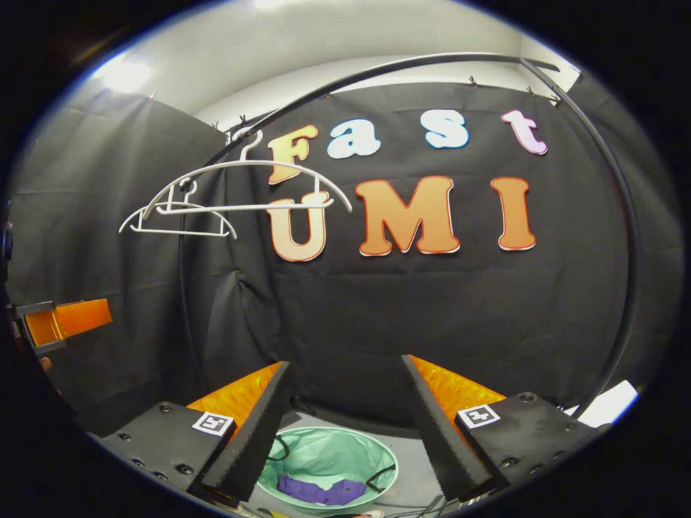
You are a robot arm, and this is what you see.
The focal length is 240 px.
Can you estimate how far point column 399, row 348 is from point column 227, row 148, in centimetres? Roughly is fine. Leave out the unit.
94

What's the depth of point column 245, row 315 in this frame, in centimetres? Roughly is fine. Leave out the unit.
100

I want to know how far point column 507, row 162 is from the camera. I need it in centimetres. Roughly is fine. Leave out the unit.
71

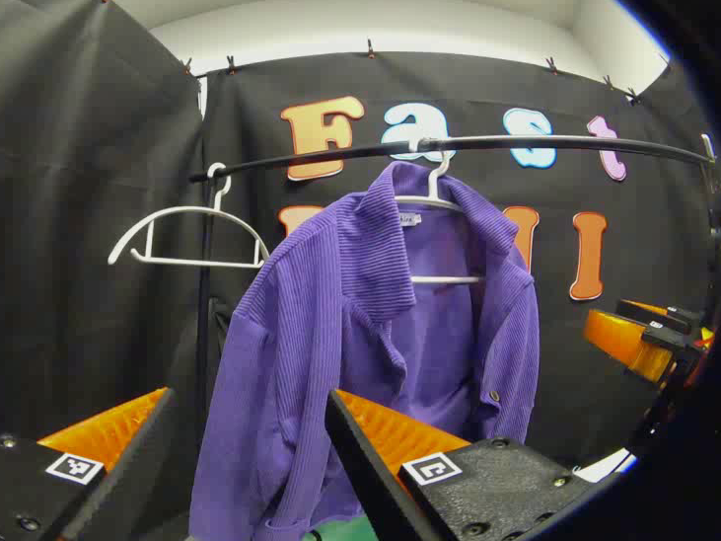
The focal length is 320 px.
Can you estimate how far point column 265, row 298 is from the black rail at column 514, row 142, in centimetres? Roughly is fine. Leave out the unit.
35

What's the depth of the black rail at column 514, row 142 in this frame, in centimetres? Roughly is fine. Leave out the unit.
33

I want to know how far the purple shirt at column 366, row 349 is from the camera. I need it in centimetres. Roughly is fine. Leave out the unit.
30

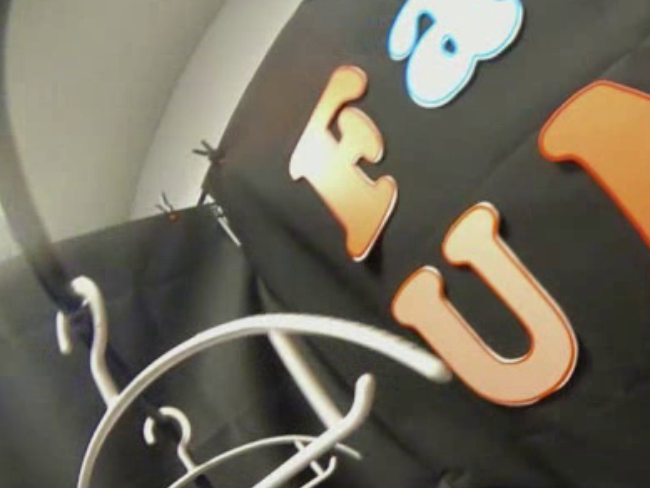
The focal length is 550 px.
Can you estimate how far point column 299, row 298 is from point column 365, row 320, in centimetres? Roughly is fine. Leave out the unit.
21

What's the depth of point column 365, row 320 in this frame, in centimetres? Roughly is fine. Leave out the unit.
106

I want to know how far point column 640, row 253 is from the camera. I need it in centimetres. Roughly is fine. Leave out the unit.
59

